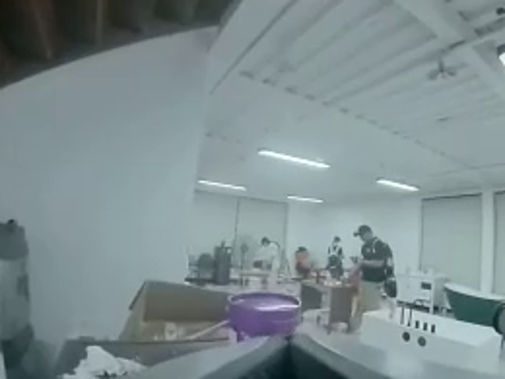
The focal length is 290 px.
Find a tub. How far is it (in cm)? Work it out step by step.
Pixel: (265, 313)
Edges: (228, 316), (300, 316)
Size in pixels = 300 - 228 = 72 px
Physical size ~ 14.7 cm
Distance from the camera = focal length * physical size / size in pixels = 290 * 14.7 / 72 = 59.2 cm
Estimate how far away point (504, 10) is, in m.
1.413
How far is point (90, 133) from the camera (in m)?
1.341
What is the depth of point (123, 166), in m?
1.440
